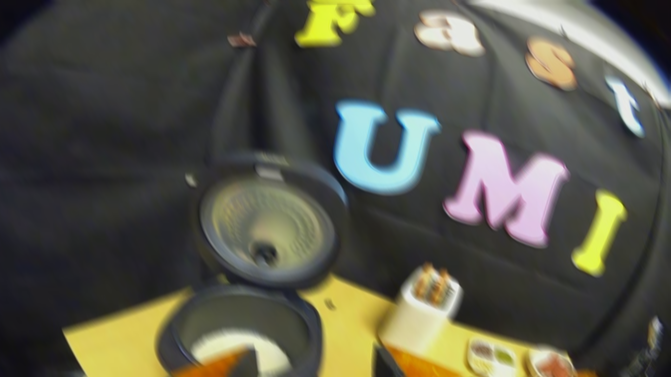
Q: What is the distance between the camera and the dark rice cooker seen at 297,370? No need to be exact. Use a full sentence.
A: Relative to the camera, the dark rice cooker seen at 297,370 sits at a depth of 237 mm.
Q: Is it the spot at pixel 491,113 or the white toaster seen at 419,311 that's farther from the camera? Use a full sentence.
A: Of the spot at pixel 491,113 and the white toaster seen at 419,311, the camera is farther from the spot at pixel 491,113.
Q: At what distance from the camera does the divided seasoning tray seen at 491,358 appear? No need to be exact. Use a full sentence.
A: The divided seasoning tray seen at 491,358 lies at roughly 437 mm from the camera.
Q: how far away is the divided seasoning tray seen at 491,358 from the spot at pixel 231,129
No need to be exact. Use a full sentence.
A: A string stretched from the spot at pixel 231,129 to the divided seasoning tray seen at 491,358 would measure 1240 mm.
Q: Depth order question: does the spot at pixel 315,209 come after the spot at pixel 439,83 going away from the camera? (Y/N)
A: N
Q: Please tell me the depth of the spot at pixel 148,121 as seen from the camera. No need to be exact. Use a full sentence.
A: The picture puts the spot at pixel 148,121 at a depth of 696 mm.
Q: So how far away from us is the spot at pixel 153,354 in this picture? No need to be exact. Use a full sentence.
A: Relative to the camera, the spot at pixel 153,354 sits at a depth of 284 mm.
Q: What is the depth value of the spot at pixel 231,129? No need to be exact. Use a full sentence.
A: In this image, the depth of the spot at pixel 231,129 is roughly 983 mm.
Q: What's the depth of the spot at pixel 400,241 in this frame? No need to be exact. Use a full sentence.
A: The spot at pixel 400,241 appears at a camera distance of 788 mm.
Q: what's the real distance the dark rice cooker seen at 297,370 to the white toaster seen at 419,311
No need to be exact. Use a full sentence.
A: The distance of the dark rice cooker seen at 297,370 from the white toaster seen at 419,311 is about 309 mm.
